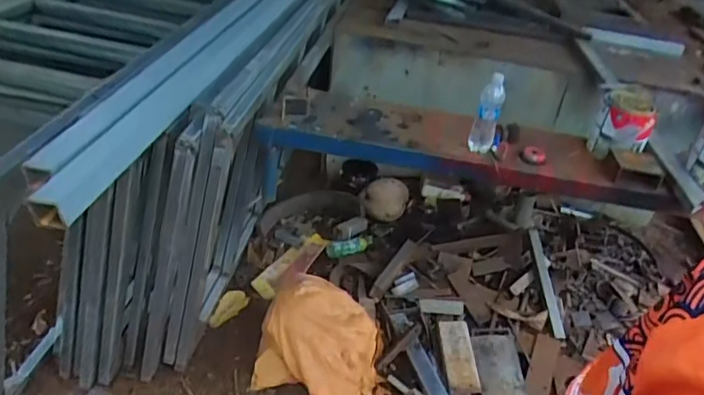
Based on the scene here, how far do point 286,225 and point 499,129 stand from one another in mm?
1075

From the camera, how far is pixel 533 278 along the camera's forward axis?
2065 millimetres

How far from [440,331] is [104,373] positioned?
1013 millimetres

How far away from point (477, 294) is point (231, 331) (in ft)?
2.881

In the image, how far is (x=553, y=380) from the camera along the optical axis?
1.706 meters

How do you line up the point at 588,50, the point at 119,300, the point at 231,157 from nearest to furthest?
the point at 231,157 → the point at 119,300 → the point at 588,50

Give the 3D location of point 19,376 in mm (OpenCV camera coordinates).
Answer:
(-862, 467, 1472)

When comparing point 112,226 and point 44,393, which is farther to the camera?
point 44,393

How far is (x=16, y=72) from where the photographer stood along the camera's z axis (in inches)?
91.14

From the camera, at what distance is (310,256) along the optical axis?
221.7 centimetres

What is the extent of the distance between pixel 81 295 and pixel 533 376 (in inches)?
52.73

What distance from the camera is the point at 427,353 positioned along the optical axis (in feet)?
5.587

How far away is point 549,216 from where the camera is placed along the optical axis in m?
2.356

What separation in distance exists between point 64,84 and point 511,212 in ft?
6.311

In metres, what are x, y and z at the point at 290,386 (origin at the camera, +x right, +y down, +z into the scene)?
(-0.180, 0.556, 1.615)

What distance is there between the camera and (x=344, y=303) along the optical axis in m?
1.709

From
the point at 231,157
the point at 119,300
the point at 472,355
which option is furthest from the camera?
the point at 472,355

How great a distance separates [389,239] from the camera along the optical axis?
2.244m

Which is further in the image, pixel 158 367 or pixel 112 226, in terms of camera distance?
pixel 158 367

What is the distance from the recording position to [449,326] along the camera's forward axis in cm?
177.7

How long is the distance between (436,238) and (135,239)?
1.201 metres

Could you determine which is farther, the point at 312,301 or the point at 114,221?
the point at 312,301

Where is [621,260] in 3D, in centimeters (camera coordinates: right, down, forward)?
(114.4, 26.7, 225.8)
